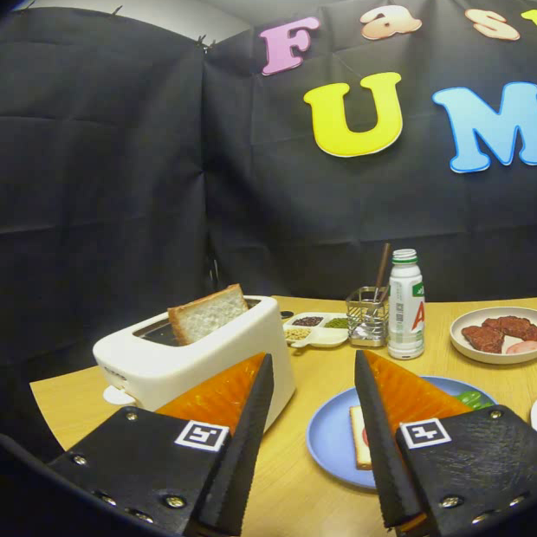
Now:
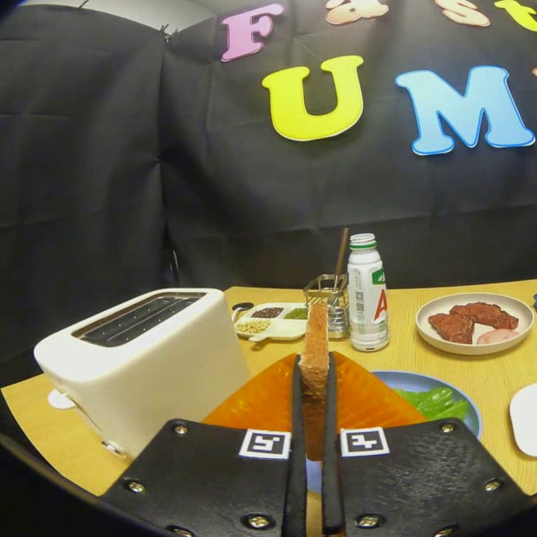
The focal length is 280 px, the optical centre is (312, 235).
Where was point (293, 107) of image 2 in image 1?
[334, 123]
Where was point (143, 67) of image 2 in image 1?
[184, 77]
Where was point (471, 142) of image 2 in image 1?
[506, 160]
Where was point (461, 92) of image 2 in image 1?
[495, 109]
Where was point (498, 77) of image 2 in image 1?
[531, 93]
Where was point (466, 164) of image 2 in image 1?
[501, 182]
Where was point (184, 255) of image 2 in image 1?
[225, 263]
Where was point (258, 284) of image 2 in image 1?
[299, 294]
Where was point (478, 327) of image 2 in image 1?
[508, 339]
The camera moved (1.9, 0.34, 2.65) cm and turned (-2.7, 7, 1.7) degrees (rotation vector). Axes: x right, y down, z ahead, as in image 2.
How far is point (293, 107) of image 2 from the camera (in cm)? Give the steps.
Match in image 1: (334, 123)
Lens distortion: too large to triangulate
Depth by eye ≈ 72.2 cm
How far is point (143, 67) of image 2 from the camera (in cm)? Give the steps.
Match in image 1: (184, 77)
Lens distortion: too large to triangulate
Depth by eye ≈ 71.5 cm
